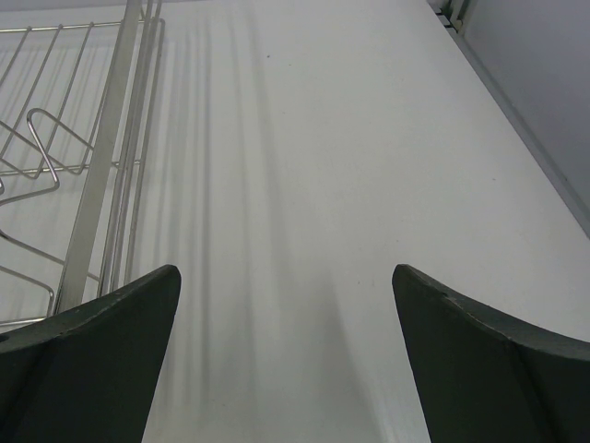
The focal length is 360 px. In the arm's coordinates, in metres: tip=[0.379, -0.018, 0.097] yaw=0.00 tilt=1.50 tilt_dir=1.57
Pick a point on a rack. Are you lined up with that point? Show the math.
Rack: at (41, 54)
Going straight down, the gripper lands at: (286, 339)
Offset right in the picture ~ -0.254 m
Offset up in the picture ~ 0.284 m
Picture right, in the arm's axes = (cos(yaw), sin(yaw)) = (cos(0.00), sin(0.00)) = (1.000, 0.000)
Picture up, in the arm's axes = (-sin(yaw), cos(yaw)) = (0.000, 1.000)
Move = offset right * picture right + offset up * picture up = -0.254 * (1.000, 0.000) + 0.284 * (0.000, 1.000) = (-0.254, 0.284) m
Goal = tip + move = (0.379, -0.018) + (-0.254, 0.284) = (0.125, 0.266) m
Distance to move = sqrt((-0.254)**2 + 0.284**2) = 0.381 m
Lined up (within 0.02 m)? 0.381 >= 0.02, so no
